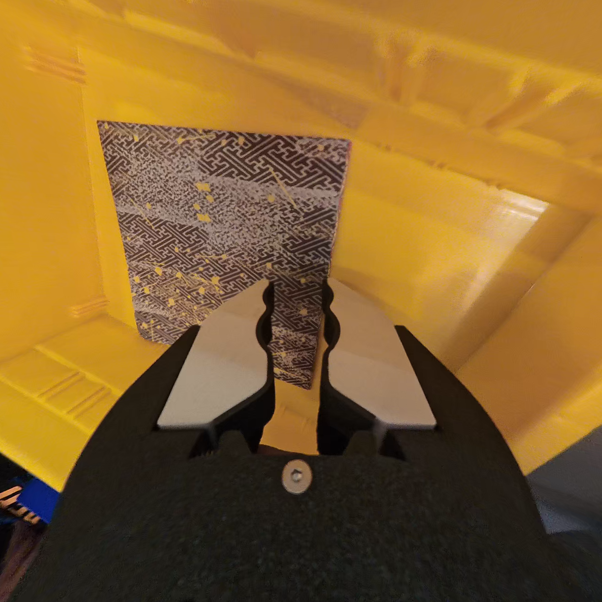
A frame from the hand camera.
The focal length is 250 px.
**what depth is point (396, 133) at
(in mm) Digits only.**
90

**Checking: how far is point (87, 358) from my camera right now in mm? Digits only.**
192

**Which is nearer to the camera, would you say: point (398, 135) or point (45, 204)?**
point (398, 135)

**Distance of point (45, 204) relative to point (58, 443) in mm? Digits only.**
142

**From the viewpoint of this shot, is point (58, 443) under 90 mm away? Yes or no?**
No.

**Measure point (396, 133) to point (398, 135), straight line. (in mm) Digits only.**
3

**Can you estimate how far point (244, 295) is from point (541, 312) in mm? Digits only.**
124

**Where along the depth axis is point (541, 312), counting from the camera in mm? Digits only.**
104

